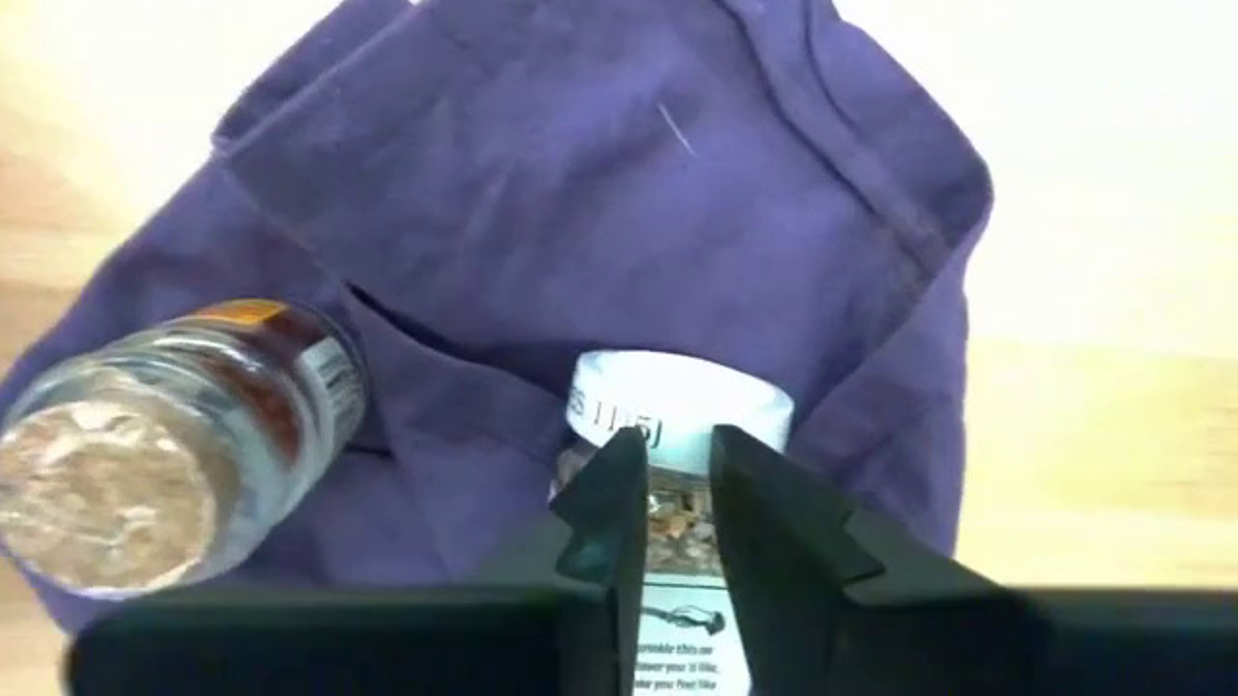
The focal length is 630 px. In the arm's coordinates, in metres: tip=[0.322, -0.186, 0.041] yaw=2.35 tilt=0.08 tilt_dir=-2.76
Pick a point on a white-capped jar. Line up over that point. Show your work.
White-capped jar: pixel (677, 410)
Where the gripper would land: (678, 453)
Offset right in the image ≈ -0.001 m
Offset up in the image ≈ 0.008 m
Image right, in the arm's axes = (cos(yaw), sin(yaw)) = (cos(2.35), sin(2.35)) = (-0.703, 0.711)
Image up, in the arm's axes = (-sin(yaw), cos(yaw)) = (-0.711, -0.703)
Move = offset right × image right + offset up × image up = -0.001 × (-0.703, 0.711) + 0.008 × (-0.711, -0.703) = (-0.005, -0.006) m
New position = tip + move = (0.322, -0.186) + (-0.005, -0.006) = (0.317, -0.192) m
Length of the move = √((-0.005)² + (-0.006)²) = 0.008 m
Lined up already (within 0.02 m)? 0.008 < 0.02, so yes
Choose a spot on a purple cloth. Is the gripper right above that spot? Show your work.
Purple cloth: pixel (581, 174)
Where the gripper would land: (678, 453)
Offset right in the image ≈ -0.018 m
Offset up in the image ≈ 0.046 m
Image right, in the arm's axes = (cos(yaw), sin(yaw)) = (cos(2.35), sin(2.35)) = (-0.703, 0.711)
Image up, in the arm's axes = (-sin(yaw), cos(yaw)) = (-0.711, -0.703)
Move = offset right × image right + offset up × image up = -0.018 × (-0.703, 0.711) + 0.046 × (-0.711, -0.703) = (-0.020, -0.045) m
New position = tip + move = (0.322, -0.186) + (-0.020, -0.045) = (0.302, -0.231) m
Length of the move = √((-0.020)² + (-0.045)²) = 0.049 m
Lined up (within 0.02 m)? 0.049 ≥ 0.02, so no
